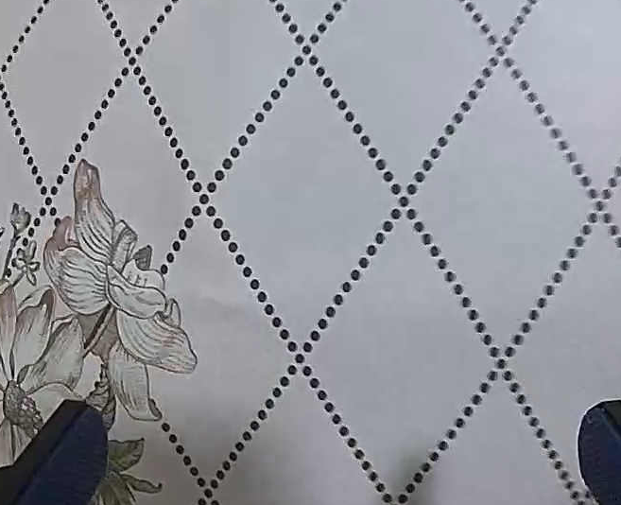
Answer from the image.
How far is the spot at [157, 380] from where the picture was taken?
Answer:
Around 19.7 cm.
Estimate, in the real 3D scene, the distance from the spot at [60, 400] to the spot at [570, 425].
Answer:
It's about 18.6 cm.
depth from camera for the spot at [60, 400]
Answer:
Its depth is about 20.4 cm.
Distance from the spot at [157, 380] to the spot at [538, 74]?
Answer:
Roughly 16.9 cm in a straight line.
